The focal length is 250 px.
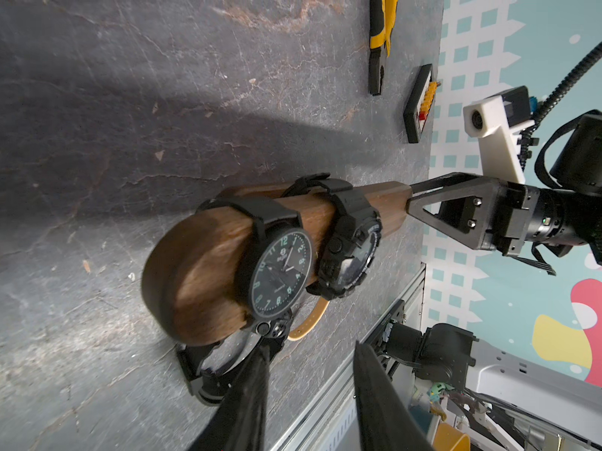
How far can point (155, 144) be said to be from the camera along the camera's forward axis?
0.484 ft

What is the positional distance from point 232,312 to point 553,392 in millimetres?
487

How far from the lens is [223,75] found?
6.82 inches

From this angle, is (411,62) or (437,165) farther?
(437,165)

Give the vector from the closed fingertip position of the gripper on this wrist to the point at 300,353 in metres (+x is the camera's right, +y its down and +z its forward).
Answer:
(-0.004, 0.087, 0.191)

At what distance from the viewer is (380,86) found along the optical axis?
0.328m

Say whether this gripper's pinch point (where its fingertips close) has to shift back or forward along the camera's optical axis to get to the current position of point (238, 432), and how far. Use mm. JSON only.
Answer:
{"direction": "back", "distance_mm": 31}

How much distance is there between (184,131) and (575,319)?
816 mm

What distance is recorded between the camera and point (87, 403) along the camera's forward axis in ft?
0.460

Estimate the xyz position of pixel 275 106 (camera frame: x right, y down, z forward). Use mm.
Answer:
(-21, -95, 212)

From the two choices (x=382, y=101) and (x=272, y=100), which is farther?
(x=382, y=101)

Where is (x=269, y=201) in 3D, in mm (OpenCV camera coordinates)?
(-13, -10, 110)

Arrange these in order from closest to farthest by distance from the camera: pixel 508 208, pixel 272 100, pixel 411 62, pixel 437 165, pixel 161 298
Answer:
pixel 161 298 < pixel 272 100 < pixel 508 208 < pixel 411 62 < pixel 437 165

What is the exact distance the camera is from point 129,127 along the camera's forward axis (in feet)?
0.448

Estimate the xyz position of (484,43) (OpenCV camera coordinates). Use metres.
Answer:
(0.431, -0.403, 0.567)

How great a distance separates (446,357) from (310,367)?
0.254 metres

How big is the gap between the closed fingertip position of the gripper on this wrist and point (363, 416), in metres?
0.026

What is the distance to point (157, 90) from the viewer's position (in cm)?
14.4

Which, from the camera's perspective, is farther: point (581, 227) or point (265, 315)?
point (581, 227)

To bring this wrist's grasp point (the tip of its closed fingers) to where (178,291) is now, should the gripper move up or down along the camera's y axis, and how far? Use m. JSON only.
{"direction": "up", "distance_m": 0.029}

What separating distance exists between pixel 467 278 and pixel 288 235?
0.735 m

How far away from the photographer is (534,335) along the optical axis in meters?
0.591

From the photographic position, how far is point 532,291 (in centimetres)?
58.0

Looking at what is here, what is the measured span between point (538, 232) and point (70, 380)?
39.1 cm

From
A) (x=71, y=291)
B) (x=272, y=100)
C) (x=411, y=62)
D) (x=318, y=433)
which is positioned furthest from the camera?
(x=411, y=62)

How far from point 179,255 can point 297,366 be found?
25.1 centimetres

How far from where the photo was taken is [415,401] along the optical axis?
0.770 m
